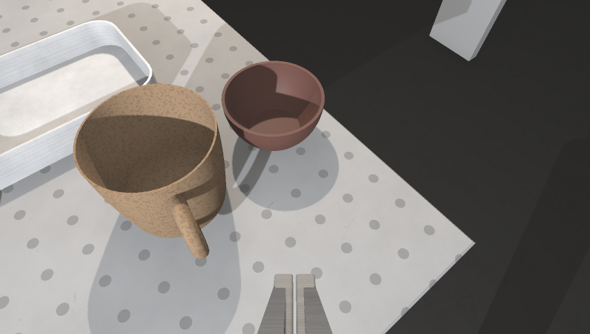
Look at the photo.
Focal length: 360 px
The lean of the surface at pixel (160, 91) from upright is 0°.
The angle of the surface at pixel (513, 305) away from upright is 90°.
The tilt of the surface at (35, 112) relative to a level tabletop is 0°.
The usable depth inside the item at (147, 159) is 3 in.
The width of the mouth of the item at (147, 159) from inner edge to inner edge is 3 in.
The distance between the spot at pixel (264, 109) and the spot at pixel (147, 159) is 4 in.
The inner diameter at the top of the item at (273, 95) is 3 in.
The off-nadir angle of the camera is 33°.
